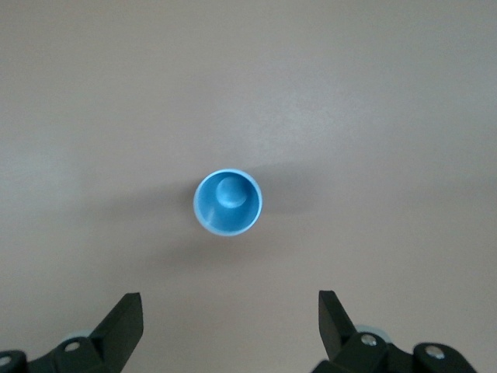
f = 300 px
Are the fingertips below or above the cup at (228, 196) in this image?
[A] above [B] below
B
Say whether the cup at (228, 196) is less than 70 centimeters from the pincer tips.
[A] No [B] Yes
B
